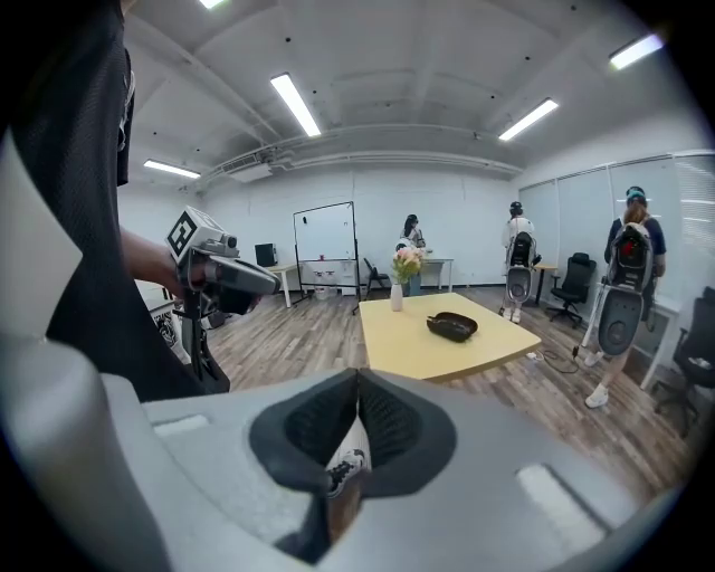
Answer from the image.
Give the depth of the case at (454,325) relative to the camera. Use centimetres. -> Approximately 54.3 centimetres.
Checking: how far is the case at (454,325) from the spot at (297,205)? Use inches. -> Somewhere around 158.2 inches.
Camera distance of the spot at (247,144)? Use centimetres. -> The camera is 252.4 centimetres from the spot at (247,144).
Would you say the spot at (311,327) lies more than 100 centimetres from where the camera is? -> yes
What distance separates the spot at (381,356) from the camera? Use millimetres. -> Depth: 479 millimetres.
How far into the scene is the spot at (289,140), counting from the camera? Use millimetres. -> 2449 millimetres.
